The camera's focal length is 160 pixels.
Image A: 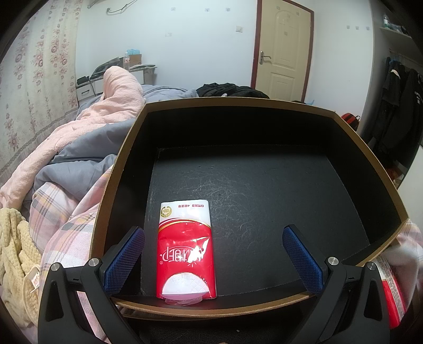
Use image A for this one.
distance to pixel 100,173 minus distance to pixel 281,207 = 52 mm
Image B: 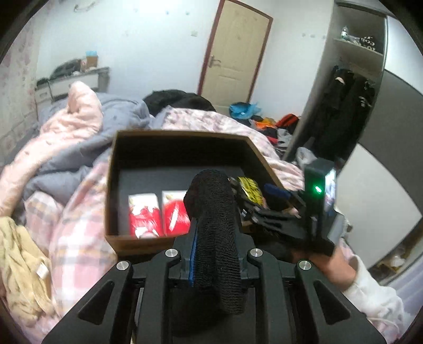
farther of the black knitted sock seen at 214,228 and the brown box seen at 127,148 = the brown box
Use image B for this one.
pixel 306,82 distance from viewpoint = 1580 mm
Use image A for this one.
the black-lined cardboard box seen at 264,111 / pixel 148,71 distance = 2082 mm
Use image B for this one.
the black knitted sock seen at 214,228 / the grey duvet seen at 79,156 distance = 445 mm
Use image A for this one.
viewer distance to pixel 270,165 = 248 mm
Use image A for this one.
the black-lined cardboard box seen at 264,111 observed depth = 231 mm
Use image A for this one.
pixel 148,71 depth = 1621 mm
